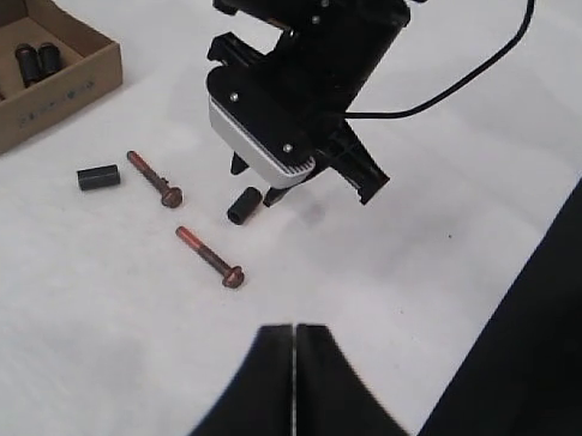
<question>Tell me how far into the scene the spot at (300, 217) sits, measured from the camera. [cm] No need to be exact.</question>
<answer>Depth: 52 centimetres.</answer>
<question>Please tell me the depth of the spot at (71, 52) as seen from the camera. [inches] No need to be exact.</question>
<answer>Its depth is about 23 inches.</answer>
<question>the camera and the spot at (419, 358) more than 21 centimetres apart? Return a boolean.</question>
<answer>true</answer>
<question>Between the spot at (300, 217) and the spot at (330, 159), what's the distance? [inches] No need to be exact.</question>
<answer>Best guess: 6 inches.</answer>
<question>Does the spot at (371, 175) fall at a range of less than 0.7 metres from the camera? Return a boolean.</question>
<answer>true</answer>
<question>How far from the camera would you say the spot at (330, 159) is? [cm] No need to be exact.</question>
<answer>Its depth is about 38 centimetres.</answer>
